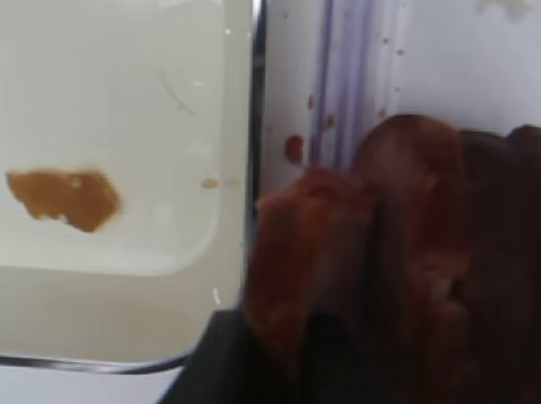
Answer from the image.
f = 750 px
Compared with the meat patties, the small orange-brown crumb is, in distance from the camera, farther.
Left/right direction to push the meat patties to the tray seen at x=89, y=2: left.
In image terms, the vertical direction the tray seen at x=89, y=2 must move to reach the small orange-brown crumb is down.
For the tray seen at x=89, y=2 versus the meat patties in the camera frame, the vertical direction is up.
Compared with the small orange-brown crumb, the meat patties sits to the right in the photo.
